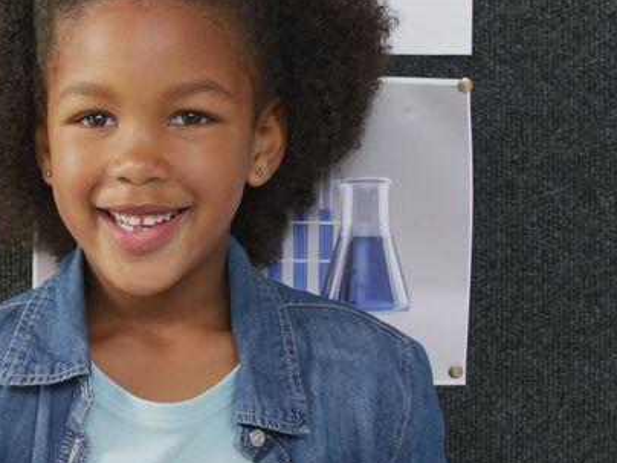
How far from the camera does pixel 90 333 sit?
0.64 metres

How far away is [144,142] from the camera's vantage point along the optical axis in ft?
1.86

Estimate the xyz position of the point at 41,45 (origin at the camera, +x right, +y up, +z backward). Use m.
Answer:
(-0.18, 0.13, -0.62)

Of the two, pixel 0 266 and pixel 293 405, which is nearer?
pixel 293 405

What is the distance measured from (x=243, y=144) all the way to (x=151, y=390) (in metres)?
0.17

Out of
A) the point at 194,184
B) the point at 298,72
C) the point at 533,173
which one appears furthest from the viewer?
the point at 533,173

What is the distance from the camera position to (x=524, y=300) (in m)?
0.86

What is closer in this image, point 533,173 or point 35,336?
point 35,336

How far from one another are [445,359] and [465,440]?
0.25 ft

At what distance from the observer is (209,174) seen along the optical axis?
590 millimetres

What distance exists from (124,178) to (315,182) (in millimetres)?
245

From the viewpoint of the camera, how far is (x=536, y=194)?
0.86 metres

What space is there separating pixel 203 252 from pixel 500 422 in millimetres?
369

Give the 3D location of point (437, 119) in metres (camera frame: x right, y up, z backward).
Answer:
(0.10, 0.09, -0.82)

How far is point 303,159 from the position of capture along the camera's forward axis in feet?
2.46

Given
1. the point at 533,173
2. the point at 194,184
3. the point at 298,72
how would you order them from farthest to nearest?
the point at 533,173 > the point at 298,72 > the point at 194,184

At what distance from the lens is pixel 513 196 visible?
2.80 feet

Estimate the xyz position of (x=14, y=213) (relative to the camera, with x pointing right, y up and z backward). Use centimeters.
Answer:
(-23, 1, -71)

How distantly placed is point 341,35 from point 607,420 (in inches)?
16.2

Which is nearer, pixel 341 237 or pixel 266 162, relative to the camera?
pixel 266 162

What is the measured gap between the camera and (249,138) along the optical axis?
2.06 feet

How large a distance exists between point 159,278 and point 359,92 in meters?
0.25

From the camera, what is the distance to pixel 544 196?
0.86 m
